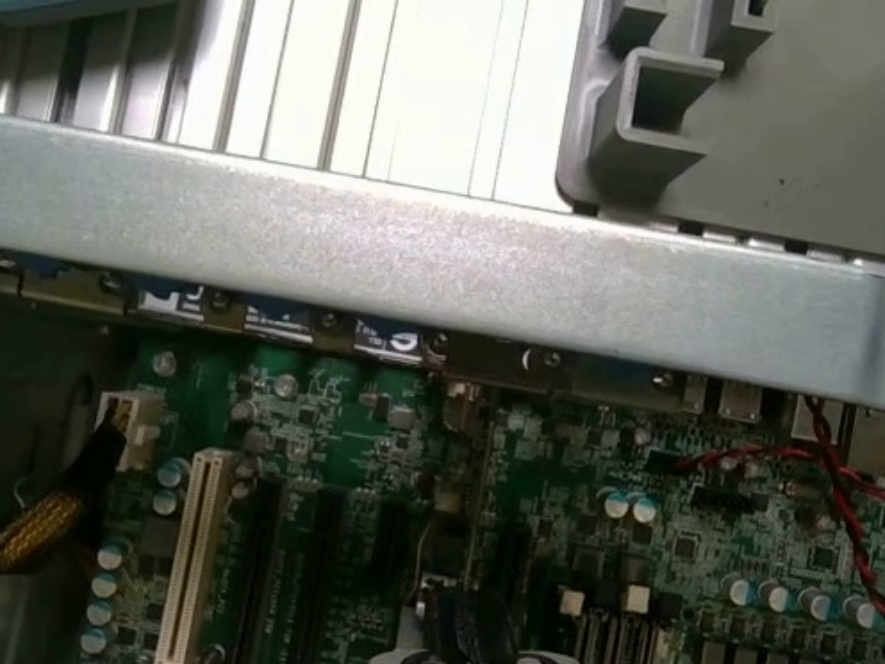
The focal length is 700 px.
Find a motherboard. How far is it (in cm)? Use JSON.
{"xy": [384, 482], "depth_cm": 23.5}
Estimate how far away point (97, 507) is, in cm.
23.5
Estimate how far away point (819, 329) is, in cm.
8.6
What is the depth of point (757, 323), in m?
0.086
